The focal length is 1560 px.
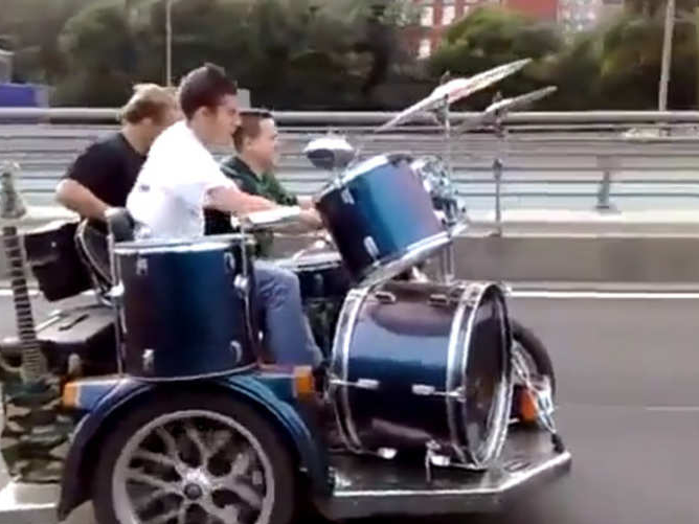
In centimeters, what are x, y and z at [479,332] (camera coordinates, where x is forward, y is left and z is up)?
(563, -47, -25)

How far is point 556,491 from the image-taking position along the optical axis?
22.2ft

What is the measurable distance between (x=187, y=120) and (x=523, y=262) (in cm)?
733

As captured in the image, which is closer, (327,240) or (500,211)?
(327,240)

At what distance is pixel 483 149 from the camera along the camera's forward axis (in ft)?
48.5

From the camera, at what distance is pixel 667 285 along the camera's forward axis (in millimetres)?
12910

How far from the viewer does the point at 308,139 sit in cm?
1372

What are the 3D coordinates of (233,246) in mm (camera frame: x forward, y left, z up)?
(5464, 406, 55)

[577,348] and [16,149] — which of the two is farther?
[16,149]

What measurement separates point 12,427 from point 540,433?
2.09m

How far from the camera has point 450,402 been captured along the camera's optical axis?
5.39 metres

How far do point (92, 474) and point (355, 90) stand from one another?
4010cm

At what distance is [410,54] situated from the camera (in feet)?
155

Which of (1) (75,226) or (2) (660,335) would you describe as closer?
(1) (75,226)

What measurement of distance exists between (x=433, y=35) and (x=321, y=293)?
43.9 metres

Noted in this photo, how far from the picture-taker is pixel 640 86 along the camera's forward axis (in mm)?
45217

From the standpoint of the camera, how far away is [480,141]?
15.4m

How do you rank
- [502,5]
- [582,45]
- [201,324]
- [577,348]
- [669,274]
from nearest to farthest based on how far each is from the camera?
[201,324]
[577,348]
[669,274]
[582,45]
[502,5]

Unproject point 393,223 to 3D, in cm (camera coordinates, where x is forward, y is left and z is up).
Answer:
(555, -16, 14)

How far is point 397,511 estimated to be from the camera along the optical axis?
5.49m

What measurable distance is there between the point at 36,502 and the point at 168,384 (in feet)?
2.29

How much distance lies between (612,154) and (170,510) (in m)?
9.64

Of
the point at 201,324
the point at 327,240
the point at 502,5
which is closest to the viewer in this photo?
the point at 201,324
